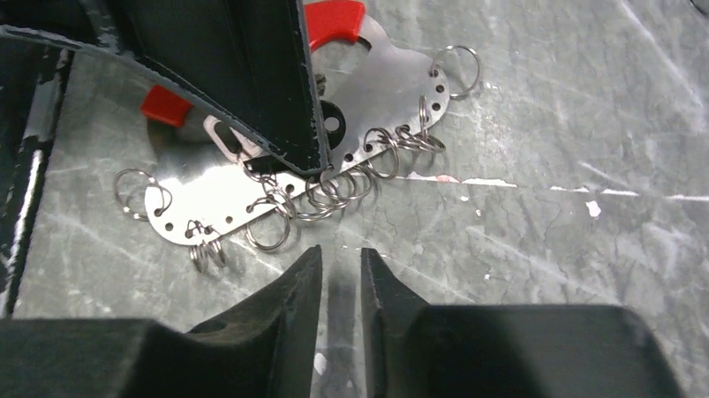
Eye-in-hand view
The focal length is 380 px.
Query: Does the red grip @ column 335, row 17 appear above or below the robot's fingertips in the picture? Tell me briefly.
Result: The red grip @ column 335, row 17 appears above the robot's fingertips in the picture.
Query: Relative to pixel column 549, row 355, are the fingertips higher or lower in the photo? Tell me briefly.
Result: In the photo, the fingertips appear higher than pixel column 549, row 355.
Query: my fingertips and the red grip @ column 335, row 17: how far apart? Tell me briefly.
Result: Measured at the fingertips, my distance to the red grip @ column 335, row 17 is 121 mm.
